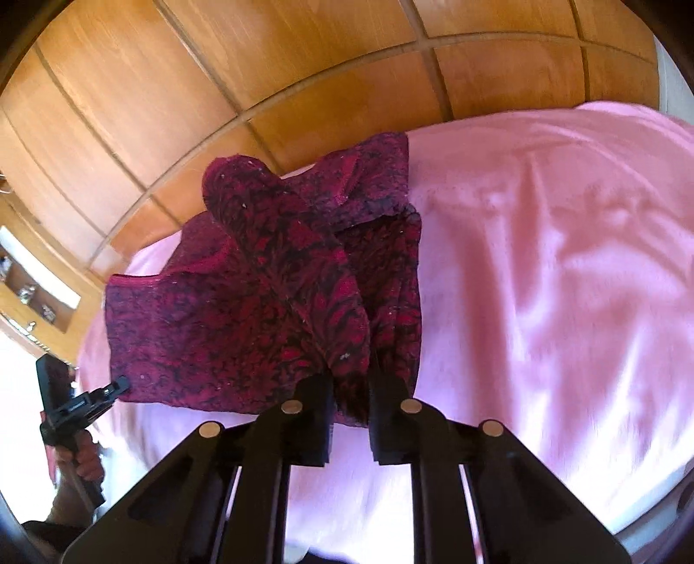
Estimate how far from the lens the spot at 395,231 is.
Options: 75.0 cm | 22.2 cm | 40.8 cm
22.2 cm
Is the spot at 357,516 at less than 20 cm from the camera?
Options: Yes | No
Yes
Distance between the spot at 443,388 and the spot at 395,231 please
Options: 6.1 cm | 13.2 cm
13.2 cm
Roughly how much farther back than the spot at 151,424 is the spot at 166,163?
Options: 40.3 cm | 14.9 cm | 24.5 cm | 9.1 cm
24.5 cm
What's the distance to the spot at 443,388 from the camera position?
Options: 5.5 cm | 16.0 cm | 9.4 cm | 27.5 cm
16.0 cm
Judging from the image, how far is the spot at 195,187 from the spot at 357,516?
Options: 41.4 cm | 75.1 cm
75.1 cm
